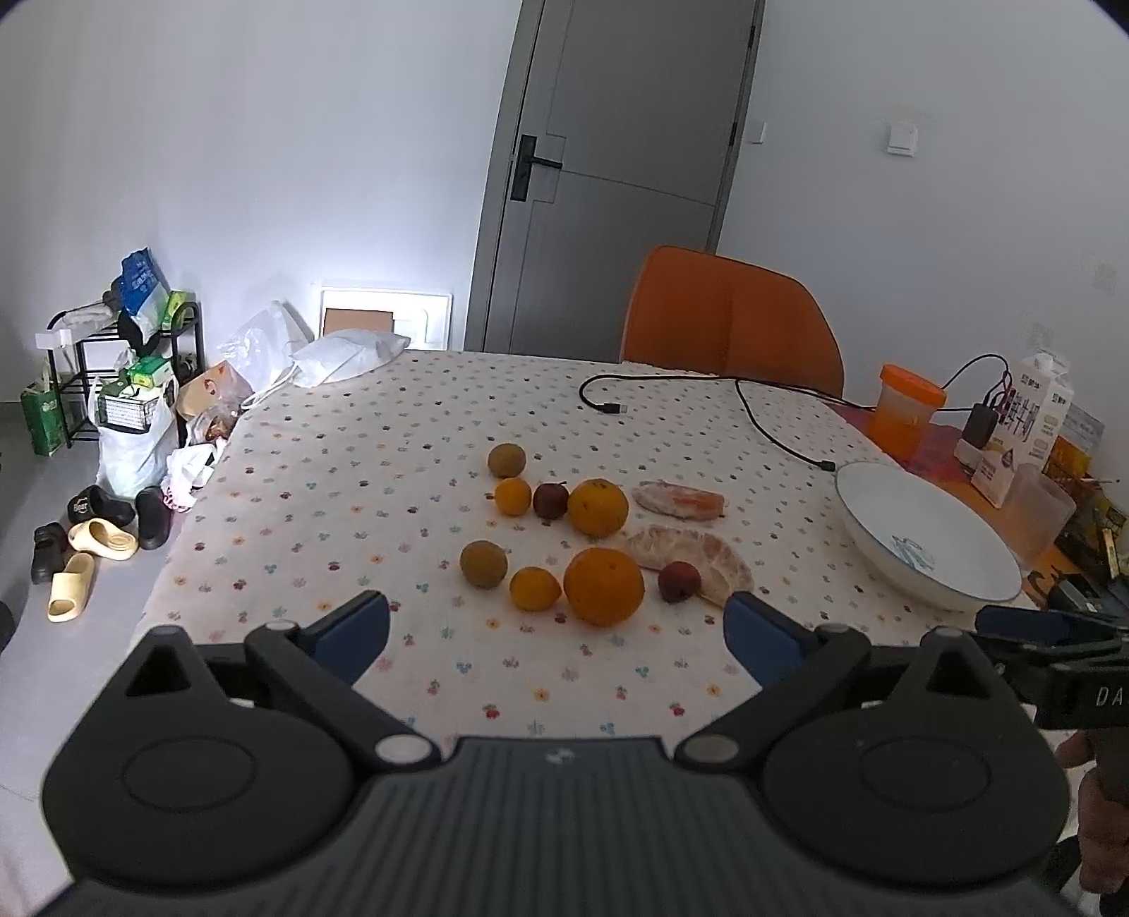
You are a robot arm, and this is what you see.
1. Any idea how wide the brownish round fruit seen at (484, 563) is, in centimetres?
Somewhere near 2.7cm.
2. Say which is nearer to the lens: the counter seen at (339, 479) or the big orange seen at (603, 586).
The big orange.
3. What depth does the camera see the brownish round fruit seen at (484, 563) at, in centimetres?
28.3cm or so.
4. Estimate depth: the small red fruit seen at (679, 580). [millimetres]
Approximately 300mm.
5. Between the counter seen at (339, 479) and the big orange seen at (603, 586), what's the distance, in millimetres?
About 207mm apart.
